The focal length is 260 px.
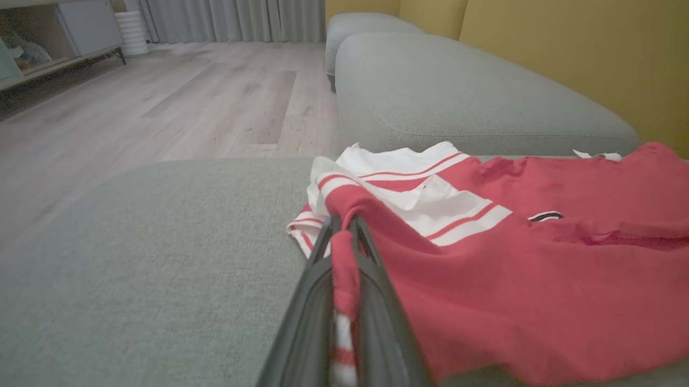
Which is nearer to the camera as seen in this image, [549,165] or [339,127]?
[549,165]

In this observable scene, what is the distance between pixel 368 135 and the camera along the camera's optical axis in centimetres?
50.6

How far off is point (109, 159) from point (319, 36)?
2814 mm

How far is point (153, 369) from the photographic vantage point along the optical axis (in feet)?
0.409

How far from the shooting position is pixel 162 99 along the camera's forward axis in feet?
4.851

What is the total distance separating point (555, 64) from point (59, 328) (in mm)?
1095

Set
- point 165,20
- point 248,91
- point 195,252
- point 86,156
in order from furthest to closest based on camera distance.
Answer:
point 165,20 > point 248,91 > point 86,156 > point 195,252

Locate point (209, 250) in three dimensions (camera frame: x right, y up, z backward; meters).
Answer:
(-0.095, -0.032, -0.185)

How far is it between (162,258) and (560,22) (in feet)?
3.553

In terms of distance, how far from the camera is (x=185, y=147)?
3.476 ft

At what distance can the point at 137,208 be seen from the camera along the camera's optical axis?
22.9 cm

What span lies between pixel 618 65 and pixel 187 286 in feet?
2.994

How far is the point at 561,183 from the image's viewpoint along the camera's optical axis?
0.805 ft

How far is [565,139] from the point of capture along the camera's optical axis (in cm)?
45.3

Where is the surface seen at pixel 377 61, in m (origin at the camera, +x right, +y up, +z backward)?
(0.097, 0.416, -0.754)

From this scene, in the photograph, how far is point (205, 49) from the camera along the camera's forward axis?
2.634 metres

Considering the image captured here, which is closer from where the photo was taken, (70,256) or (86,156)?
(70,256)
